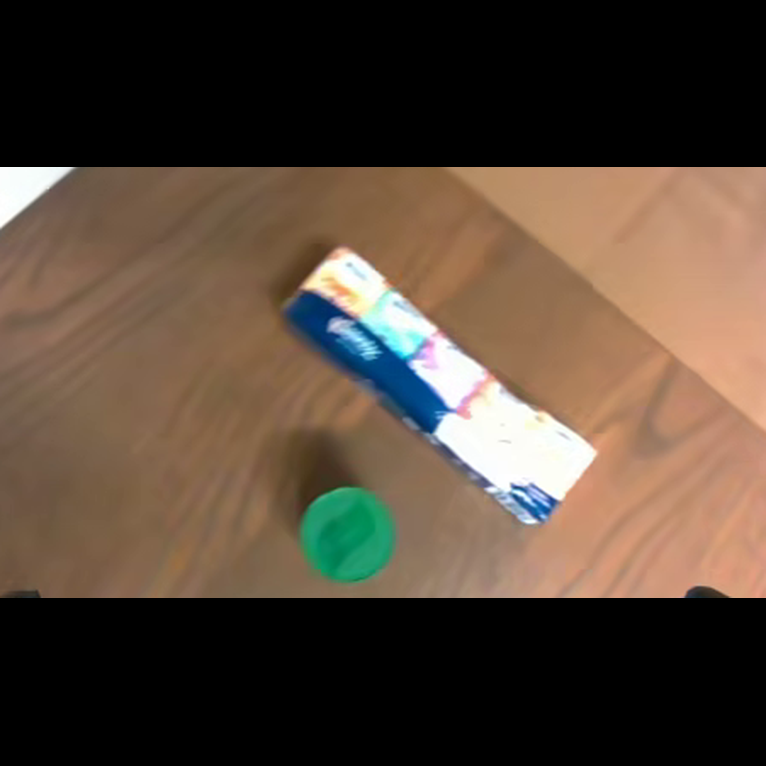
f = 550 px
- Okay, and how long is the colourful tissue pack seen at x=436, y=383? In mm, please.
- The real-world length of the colourful tissue pack seen at x=436, y=383 comes to approximately 268 millimeters.
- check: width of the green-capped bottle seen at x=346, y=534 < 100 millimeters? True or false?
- True.
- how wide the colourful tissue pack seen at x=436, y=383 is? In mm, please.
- The real-world width of the colourful tissue pack seen at x=436, y=383 is close to 73 millimeters.
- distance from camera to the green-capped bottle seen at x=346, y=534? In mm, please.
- In this image, the depth of the green-capped bottle seen at x=346, y=534 is roughly 381 millimeters.
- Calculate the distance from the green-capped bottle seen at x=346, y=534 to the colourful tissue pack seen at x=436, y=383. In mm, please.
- From the green-capped bottle seen at x=346, y=534 to the colourful tissue pack seen at x=436, y=383 it is 139 millimeters.
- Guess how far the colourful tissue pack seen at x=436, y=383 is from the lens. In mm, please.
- The distance from the camera to the colourful tissue pack seen at x=436, y=383 is 432 millimeters.
